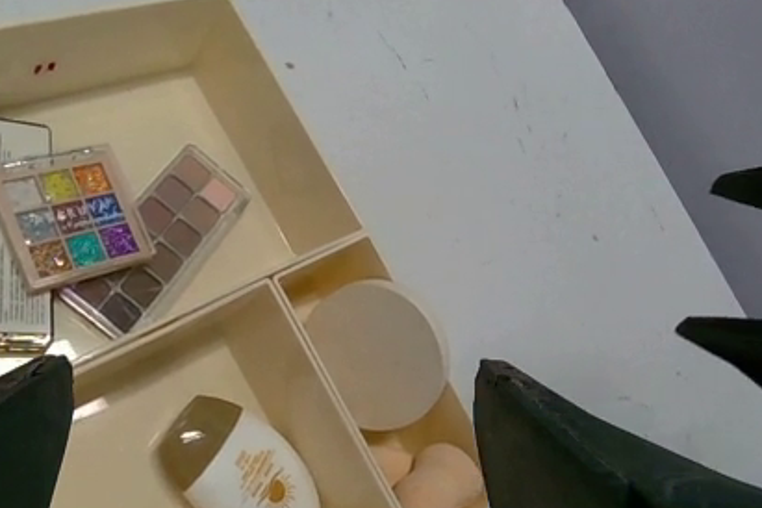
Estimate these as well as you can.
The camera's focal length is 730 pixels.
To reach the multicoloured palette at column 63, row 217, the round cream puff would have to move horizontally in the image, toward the left.
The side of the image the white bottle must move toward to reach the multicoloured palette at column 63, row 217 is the left.
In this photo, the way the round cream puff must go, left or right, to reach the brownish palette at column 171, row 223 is left.
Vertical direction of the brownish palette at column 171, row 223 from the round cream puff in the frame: up
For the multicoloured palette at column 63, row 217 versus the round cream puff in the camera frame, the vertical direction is up.
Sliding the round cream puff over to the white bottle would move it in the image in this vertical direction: down.
